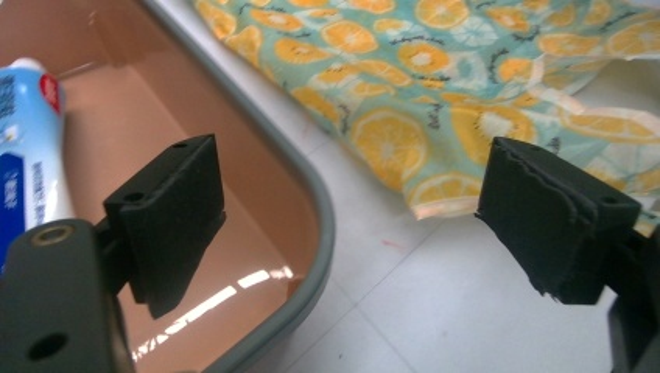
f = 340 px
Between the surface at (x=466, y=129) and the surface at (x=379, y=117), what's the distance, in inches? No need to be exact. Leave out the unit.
2
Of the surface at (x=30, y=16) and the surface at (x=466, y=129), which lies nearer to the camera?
surface at (x=466, y=129)
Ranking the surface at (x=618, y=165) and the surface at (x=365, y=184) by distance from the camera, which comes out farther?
surface at (x=365, y=184)
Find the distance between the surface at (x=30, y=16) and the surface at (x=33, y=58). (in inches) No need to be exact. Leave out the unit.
1
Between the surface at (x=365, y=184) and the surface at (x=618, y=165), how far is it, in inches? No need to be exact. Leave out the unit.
5
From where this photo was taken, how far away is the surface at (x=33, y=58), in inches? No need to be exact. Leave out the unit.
9
